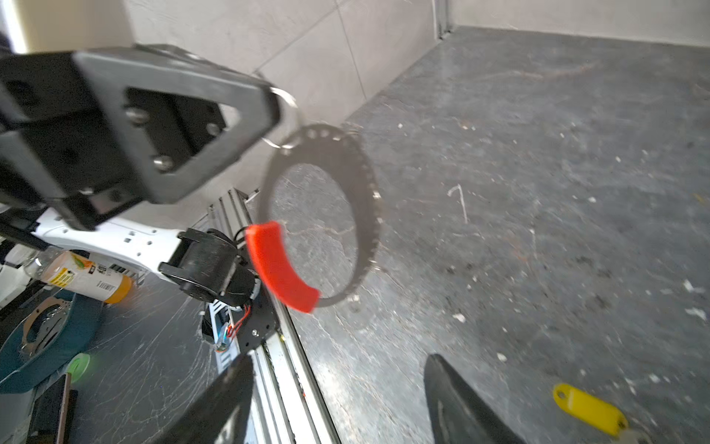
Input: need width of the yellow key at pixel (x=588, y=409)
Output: 2.3 centimeters
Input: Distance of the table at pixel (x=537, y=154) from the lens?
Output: 37.3 centimeters
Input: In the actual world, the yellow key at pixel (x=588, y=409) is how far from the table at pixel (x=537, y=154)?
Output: 30.2 centimeters
